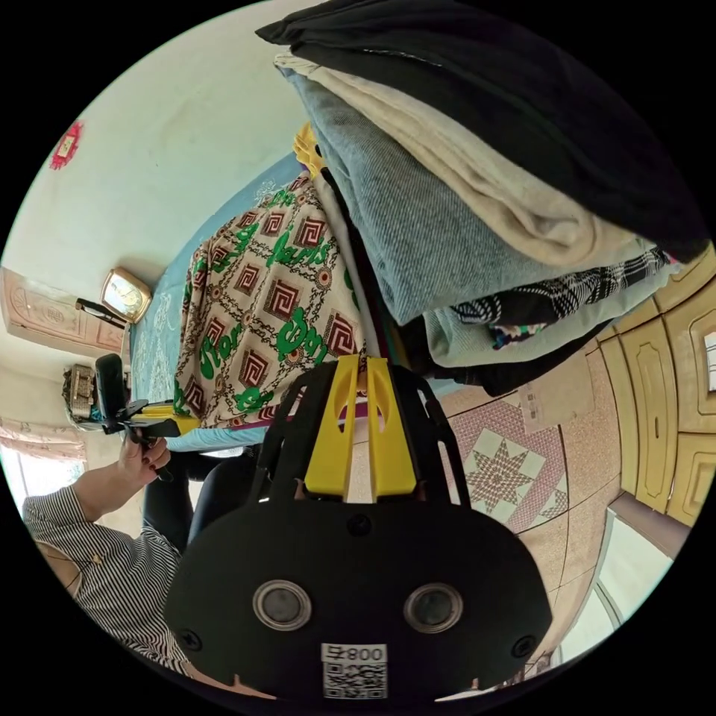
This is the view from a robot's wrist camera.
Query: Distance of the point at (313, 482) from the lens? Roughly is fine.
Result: About 6 centimeters.
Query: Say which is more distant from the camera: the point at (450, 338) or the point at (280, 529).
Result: The point at (450, 338), I'd say.
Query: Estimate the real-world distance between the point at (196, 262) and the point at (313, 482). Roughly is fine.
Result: Best guess: 41 centimeters.
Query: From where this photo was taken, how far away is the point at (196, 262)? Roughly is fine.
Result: Around 28 centimeters.
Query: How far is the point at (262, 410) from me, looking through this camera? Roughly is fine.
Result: 23 centimeters.
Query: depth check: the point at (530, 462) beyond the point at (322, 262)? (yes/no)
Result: Yes
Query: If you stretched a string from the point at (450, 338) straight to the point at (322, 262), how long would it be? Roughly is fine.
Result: approx 18 centimeters
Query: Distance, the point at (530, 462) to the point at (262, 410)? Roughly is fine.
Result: That's roughly 95 centimeters.
